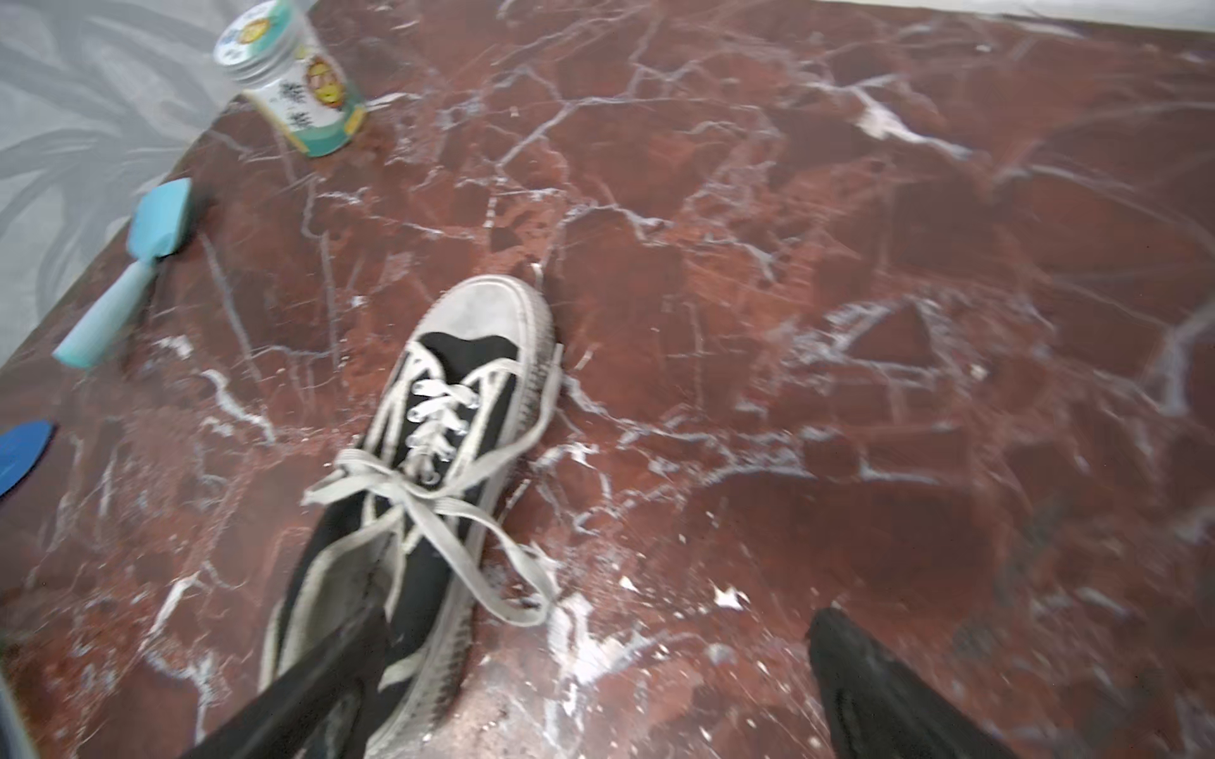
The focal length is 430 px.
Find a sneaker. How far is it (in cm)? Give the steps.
Pixel: (411, 491)
Edge pixels: (341, 452), (554, 596)
Apparent size = √((554 - 341)² + (596 - 452)²) = 257 px
Real size ≈ 13.6 cm
Depth = focal length × real size / apparent size = 430 × 13.6 / 257 = 22.8 cm
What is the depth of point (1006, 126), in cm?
25.6
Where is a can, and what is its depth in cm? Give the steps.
Pixel: (272, 54)
Edge pixels: (258, 108), (326, 51)
Apparent size = √((326 - 258)² + (108 - 51)²) = 89 px
Real size ≈ 7.7 cm
Depth = focal length × real size / apparent size = 430 × 7.7 / 89 = 37.2 cm
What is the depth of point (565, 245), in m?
0.31
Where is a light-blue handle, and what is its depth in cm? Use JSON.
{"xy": [86, 349], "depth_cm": 37.6}
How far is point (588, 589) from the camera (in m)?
0.23
